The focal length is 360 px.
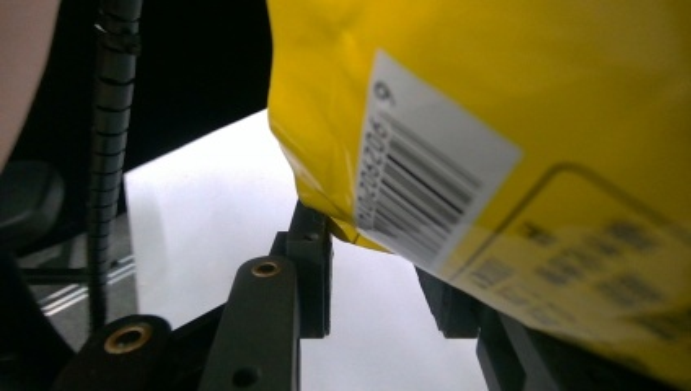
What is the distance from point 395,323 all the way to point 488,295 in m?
0.158

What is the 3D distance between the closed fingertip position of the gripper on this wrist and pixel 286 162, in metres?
0.228

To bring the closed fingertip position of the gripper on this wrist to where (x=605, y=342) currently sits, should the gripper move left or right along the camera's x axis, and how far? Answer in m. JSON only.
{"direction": "right", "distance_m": 0.030}

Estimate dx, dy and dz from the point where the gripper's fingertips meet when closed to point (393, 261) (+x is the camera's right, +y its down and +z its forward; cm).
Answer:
(2.4, 3.8, 12.6)

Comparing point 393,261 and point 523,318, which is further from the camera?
point 393,261

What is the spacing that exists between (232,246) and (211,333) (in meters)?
0.216

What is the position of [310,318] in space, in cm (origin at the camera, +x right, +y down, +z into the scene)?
(-0.8, 3.0, 8.5)

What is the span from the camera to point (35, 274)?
1.138 m

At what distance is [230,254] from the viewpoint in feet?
0.885

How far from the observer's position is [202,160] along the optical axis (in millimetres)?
356

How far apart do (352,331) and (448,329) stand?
0.133 m

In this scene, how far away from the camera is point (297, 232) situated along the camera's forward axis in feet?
0.281

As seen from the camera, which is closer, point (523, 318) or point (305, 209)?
point (523, 318)

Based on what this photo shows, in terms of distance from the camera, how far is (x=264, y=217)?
0.945 feet

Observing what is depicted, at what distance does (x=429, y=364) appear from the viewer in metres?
0.190

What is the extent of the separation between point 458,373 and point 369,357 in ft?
0.159

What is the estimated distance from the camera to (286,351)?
0.055 m

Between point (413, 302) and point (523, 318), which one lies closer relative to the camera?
point (523, 318)

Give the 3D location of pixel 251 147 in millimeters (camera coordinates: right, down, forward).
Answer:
(-93, -48, 355)

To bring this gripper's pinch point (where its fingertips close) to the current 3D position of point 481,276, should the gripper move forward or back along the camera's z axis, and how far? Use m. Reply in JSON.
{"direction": "back", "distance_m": 0.040}

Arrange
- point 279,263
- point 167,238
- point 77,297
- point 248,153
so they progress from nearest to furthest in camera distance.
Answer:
1. point 279,263
2. point 167,238
3. point 248,153
4. point 77,297

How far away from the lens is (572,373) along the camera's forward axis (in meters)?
0.053

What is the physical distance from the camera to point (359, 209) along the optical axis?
8.6cm

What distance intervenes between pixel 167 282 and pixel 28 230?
0.297 feet

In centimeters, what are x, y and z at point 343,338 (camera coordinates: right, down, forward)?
(-0.1, 8.5, 21.0)

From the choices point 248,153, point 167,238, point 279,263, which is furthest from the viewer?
point 248,153

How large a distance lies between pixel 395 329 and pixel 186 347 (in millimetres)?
161
